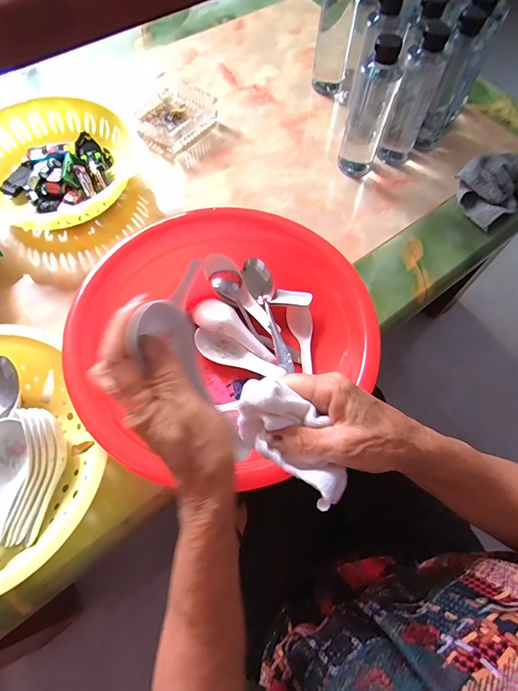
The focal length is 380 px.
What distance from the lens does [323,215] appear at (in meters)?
0.559

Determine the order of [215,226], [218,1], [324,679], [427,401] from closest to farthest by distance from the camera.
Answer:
[324,679] < [215,226] < [218,1] < [427,401]

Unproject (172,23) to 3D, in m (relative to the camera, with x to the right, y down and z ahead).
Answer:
(-0.171, -0.636, 0.769)

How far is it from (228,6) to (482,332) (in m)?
1.000

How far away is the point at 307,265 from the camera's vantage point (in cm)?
44.1

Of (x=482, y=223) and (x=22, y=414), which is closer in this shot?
(x=22, y=414)

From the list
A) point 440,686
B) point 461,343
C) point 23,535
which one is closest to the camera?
point 440,686

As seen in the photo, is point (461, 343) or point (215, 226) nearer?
point (215, 226)

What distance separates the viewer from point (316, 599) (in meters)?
0.400

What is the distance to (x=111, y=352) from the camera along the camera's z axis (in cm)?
23.2

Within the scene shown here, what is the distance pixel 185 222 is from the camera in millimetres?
441

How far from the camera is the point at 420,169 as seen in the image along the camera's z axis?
1.991 ft

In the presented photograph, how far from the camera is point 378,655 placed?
0.252m

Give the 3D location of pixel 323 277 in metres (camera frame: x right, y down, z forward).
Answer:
(0.073, -0.077, 0.432)

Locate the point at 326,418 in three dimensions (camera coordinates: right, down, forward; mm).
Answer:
(48, 51, 270)

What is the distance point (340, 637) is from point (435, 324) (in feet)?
3.179

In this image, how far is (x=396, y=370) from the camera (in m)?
1.237

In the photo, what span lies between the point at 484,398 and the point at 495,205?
821mm

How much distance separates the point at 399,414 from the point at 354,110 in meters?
0.466

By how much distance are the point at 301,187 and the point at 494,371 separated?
3.007 ft

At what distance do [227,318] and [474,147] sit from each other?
1.707ft

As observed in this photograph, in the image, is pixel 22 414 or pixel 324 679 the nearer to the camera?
pixel 324 679

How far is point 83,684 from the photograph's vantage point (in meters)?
0.763
